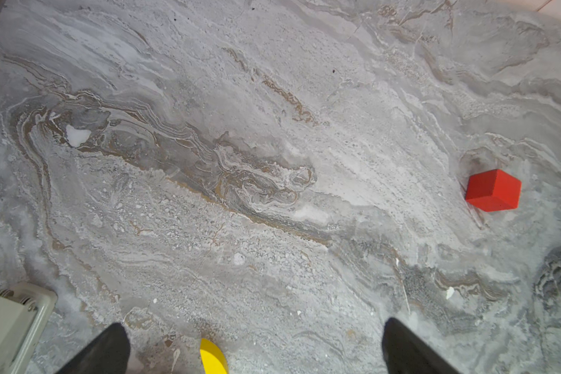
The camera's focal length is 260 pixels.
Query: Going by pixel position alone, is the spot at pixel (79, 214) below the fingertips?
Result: No.
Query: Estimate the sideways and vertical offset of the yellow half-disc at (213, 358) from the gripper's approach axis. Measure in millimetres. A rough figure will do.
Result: 30 mm to the left and 106 mm down.
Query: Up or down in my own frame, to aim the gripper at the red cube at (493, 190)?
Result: Down.
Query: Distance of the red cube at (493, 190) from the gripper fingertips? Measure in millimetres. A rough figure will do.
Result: 286 mm.
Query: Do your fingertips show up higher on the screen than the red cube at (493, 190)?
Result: No.
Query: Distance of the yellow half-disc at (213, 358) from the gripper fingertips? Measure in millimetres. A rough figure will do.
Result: 123 mm.
